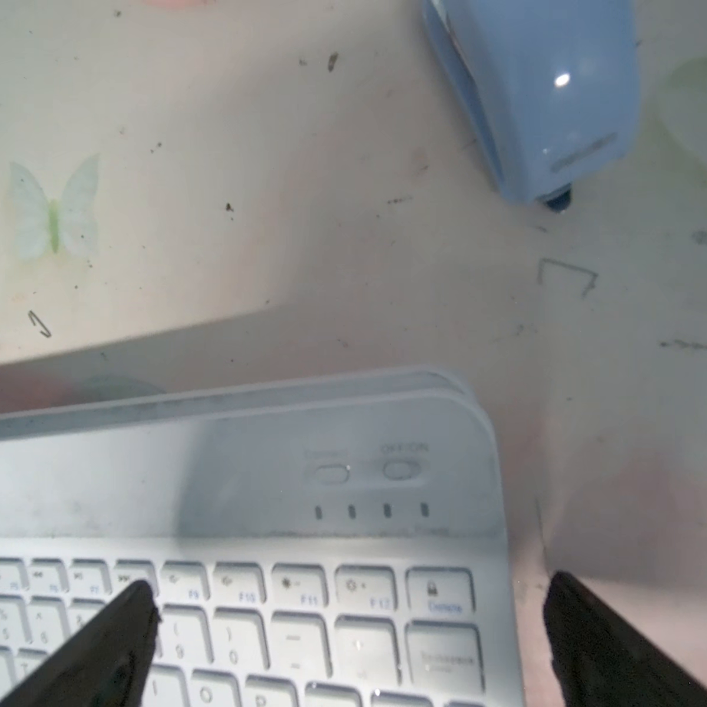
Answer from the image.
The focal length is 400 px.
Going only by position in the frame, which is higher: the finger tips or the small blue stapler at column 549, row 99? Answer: The small blue stapler at column 549, row 99
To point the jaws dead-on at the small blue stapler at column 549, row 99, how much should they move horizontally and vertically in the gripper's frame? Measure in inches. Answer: Right 1.4 inches; up 3.8 inches
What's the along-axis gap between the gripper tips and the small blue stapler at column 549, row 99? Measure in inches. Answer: Around 0.7 inches
